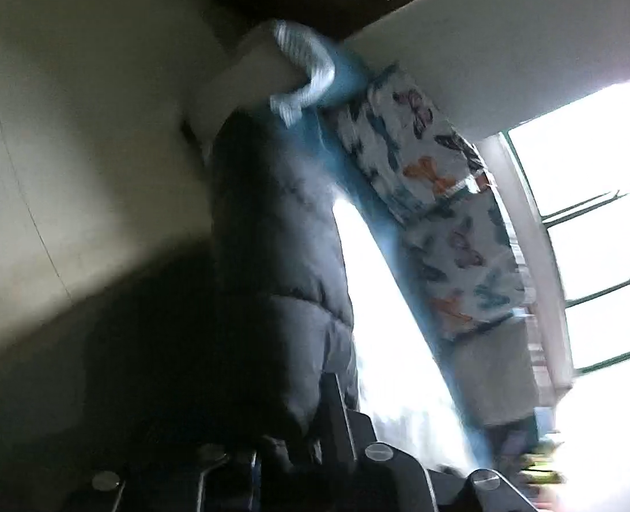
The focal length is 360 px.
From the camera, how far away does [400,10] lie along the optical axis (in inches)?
55.23

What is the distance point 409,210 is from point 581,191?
147.6 cm

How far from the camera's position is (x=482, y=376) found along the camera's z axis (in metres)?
1.583

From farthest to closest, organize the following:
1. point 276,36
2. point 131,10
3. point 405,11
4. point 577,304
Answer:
point 577,304 → point 405,11 → point 131,10 → point 276,36

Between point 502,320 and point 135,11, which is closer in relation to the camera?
point 135,11

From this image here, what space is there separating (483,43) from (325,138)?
0.959 m

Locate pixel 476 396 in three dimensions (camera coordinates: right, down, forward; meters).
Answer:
(0.847, 0.702, 1.592)

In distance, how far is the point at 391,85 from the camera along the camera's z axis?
1.369 m

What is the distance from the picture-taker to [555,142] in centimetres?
187.5

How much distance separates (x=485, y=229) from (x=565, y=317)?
144.9cm

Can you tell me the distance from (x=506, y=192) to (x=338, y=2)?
4.978 ft

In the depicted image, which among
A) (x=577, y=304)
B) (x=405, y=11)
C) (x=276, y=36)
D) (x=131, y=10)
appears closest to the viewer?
(x=276, y=36)

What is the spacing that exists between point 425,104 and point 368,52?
43.2cm

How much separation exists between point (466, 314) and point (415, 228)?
46.6cm

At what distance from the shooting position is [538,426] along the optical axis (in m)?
1.654

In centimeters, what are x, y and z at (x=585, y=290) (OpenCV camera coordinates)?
(201.1, 19.8, 206.4)

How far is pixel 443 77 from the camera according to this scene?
1454mm

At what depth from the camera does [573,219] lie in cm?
197.3

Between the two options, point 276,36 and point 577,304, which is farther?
point 577,304

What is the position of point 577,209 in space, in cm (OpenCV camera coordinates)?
(179.6, -36.1, 193.4)

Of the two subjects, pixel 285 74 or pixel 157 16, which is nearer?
pixel 285 74

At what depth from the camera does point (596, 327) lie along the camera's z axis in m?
2.080

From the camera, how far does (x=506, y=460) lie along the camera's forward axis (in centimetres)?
174.8
